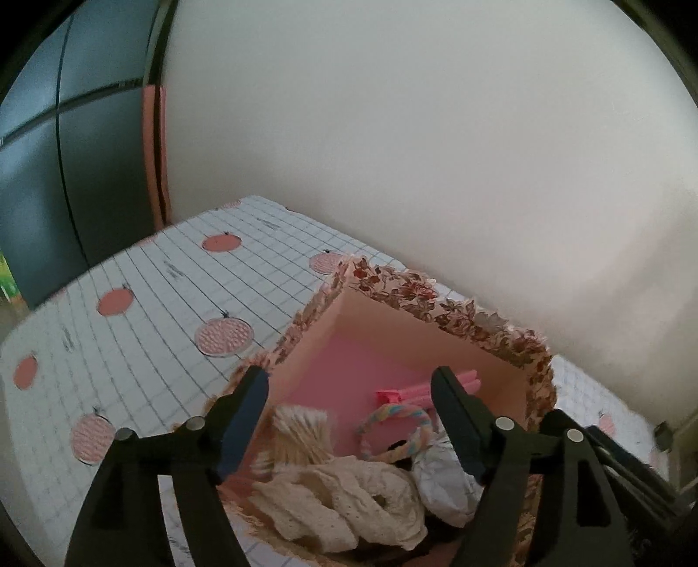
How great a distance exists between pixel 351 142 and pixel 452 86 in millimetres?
234

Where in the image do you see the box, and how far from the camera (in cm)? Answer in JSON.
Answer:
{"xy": [440, 306], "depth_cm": 24.8}

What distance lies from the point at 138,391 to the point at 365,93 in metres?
0.59

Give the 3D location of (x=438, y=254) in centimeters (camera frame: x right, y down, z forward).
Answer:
(17.5, -8.7, 49.0)

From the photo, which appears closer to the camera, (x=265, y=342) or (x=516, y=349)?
(x=516, y=349)

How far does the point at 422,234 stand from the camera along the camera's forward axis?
49.0 cm

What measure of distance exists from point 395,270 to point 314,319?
8.7cm

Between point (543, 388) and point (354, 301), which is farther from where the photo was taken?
point (354, 301)

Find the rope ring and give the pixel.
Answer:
[392, 426]

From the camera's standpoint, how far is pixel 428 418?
0.624ft

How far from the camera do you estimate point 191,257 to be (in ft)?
1.29

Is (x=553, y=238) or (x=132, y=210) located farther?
(x=132, y=210)

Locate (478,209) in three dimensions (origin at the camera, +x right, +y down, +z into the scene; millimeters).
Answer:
(226, -156, 405)

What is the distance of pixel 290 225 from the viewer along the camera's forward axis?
0.51m

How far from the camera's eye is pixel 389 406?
201mm

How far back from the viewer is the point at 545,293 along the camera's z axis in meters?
0.39

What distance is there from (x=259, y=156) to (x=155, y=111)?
2.678 feet

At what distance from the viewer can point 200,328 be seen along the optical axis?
0.972 ft

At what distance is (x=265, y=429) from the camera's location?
21.1 cm
